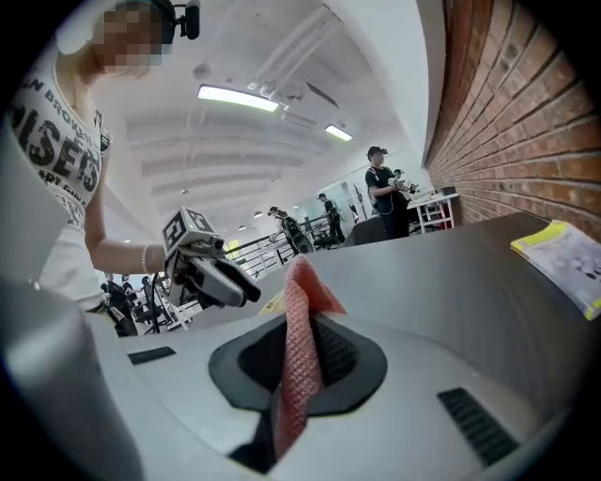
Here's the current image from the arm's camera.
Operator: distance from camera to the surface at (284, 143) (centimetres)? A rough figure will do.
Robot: 381 centimetres.
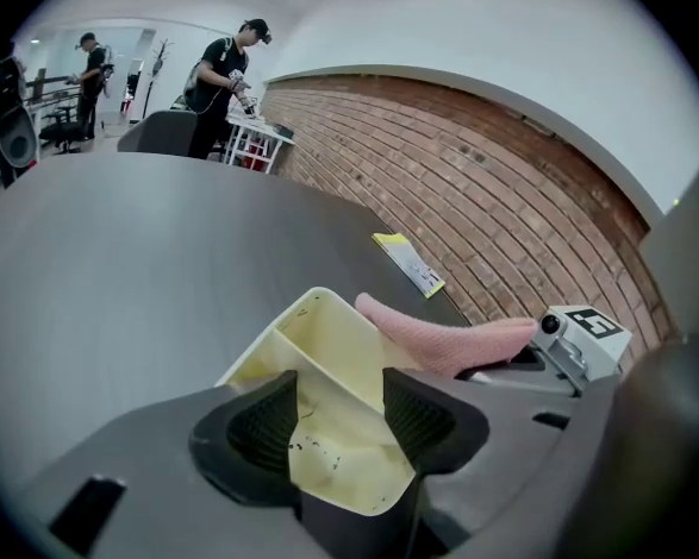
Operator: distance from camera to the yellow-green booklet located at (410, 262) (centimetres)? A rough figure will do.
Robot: 58 centimetres.
